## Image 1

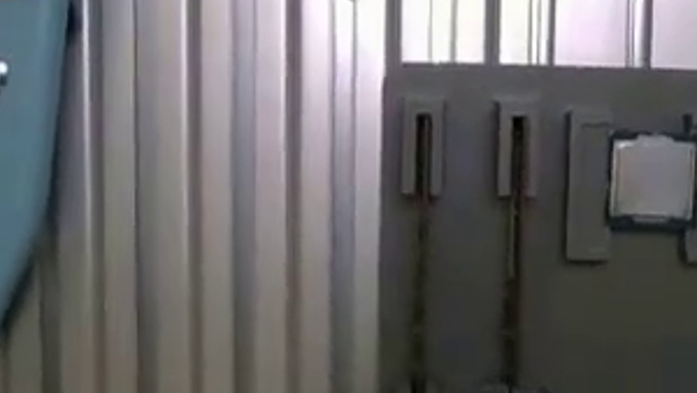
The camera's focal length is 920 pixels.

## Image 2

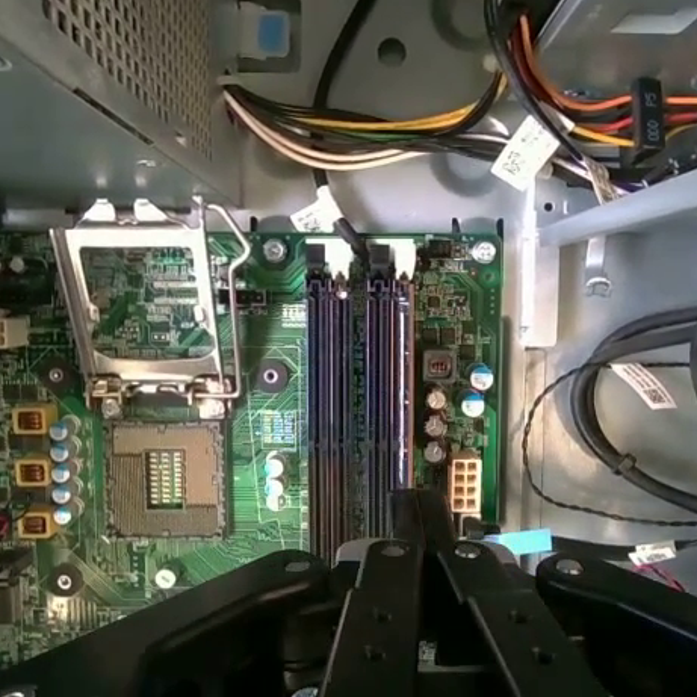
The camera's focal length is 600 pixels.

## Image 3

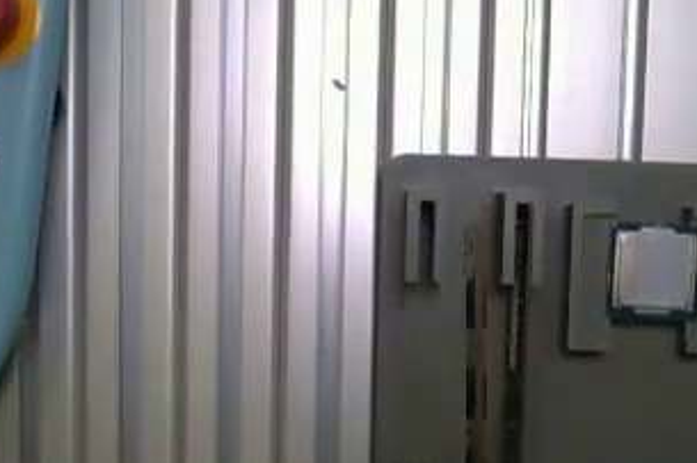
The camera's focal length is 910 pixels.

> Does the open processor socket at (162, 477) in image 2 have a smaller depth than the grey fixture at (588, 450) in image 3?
Yes
